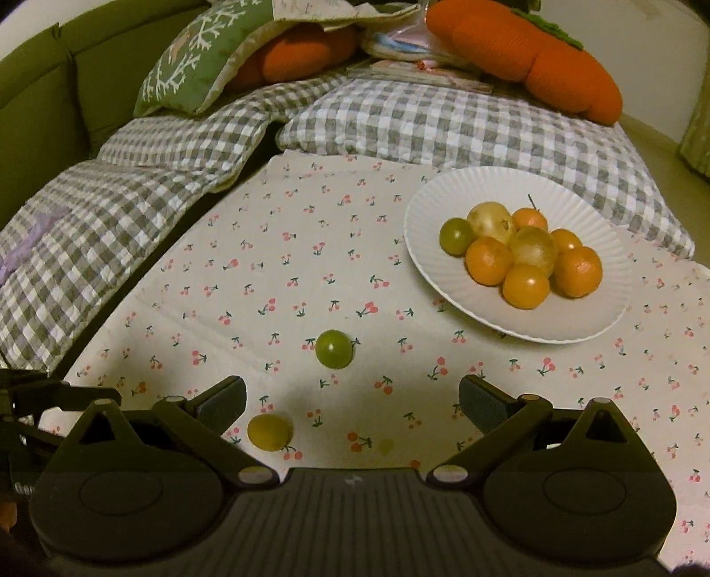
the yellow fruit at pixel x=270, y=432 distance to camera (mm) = 196
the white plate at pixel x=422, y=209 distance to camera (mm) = 279
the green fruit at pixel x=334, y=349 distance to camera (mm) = 229
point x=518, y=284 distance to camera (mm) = 217
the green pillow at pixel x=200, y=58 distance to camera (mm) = 376
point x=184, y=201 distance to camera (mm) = 345
